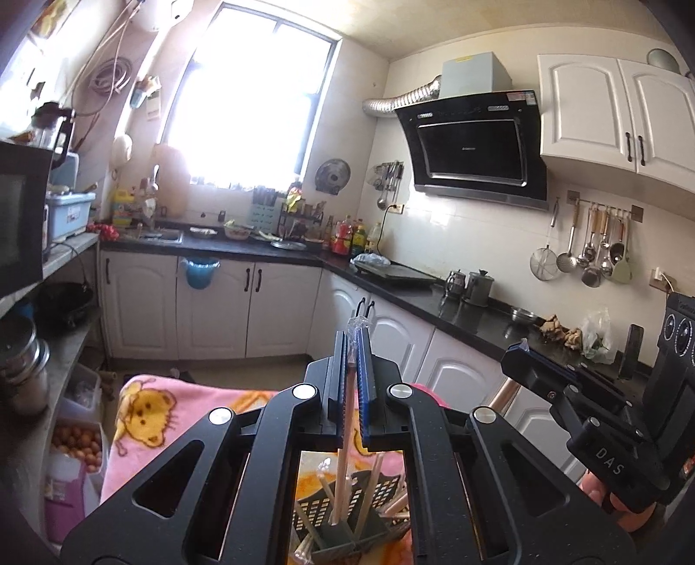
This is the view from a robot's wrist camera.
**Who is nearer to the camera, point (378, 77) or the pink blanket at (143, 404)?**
pink blanket at (143, 404)

